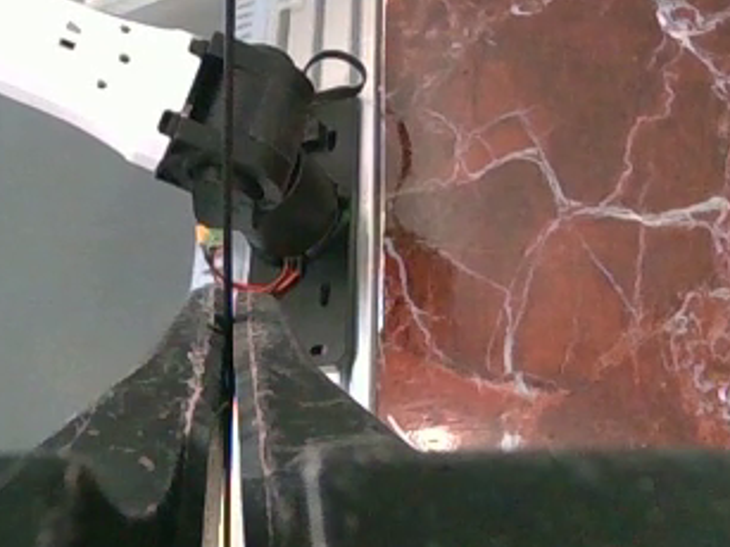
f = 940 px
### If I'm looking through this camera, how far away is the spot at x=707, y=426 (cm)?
45.0 cm

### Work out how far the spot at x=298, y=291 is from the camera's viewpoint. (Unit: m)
0.566 m

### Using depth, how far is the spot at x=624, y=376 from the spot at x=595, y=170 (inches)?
4.7 in

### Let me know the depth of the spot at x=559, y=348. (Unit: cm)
49.3 cm

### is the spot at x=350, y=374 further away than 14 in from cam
yes

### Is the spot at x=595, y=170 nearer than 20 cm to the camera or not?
no

